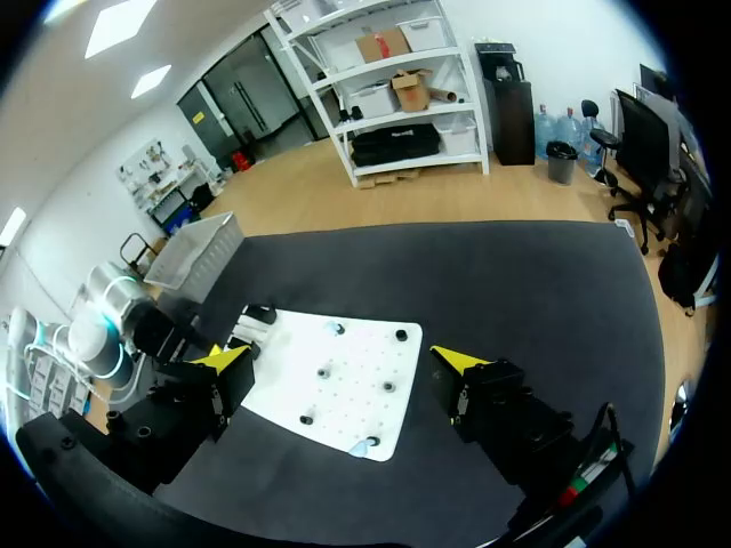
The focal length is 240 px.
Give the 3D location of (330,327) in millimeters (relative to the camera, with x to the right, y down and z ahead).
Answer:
(-25, 80, 312)

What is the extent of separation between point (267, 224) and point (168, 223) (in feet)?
7.439

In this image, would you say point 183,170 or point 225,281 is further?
point 183,170

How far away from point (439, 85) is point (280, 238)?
6.006ft

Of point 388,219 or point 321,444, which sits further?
point 388,219

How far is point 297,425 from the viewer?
233 millimetres

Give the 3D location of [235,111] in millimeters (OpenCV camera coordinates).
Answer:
(-2000, -2732, 3257)

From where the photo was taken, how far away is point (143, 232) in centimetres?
295.3

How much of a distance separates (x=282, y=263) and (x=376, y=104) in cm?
154.6

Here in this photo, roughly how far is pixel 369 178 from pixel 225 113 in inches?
132.91

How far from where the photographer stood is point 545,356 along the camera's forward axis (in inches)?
7.09

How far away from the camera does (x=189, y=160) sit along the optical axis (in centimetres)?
360.7

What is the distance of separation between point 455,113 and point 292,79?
2592 mm

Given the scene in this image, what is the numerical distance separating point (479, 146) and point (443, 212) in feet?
2.199

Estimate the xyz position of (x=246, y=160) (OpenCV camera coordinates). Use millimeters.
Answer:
(-1966, -2019, 3979)

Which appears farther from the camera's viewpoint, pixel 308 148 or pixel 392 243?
pixel 308 148

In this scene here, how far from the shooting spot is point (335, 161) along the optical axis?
8.842 feet

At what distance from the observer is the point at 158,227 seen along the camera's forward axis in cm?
319.7

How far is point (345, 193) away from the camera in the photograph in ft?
6.851

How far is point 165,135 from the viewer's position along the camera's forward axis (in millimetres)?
3076

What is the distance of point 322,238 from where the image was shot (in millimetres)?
460

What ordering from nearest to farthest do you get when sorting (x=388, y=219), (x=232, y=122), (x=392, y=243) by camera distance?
(x=392, y=243) → (x=388, y=219) → (x=232, y=122)

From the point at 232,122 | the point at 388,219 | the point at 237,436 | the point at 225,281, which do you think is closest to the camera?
the point at 237,436
